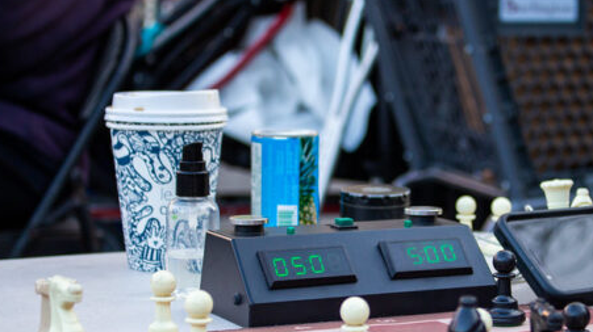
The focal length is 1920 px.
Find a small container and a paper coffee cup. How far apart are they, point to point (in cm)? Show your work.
Small container: pixel (189, 221), depth ≈ 136.7 cm
Paper coffee cup: pixel (158, 160), depth ≈ 143.9 cm
Difference across the image ≈ 5.5 cm
Depth difference = 143.9 - 136.7 = 7.2 cm
Distance = √(difference across the image² + depth difference²) = √(5.5² + 7.2²) = 9.1 cm
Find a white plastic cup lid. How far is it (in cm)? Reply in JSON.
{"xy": [166, 106], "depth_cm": 143.5}
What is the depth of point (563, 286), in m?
1.30
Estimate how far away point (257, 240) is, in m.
1.26
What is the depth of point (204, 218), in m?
1.37
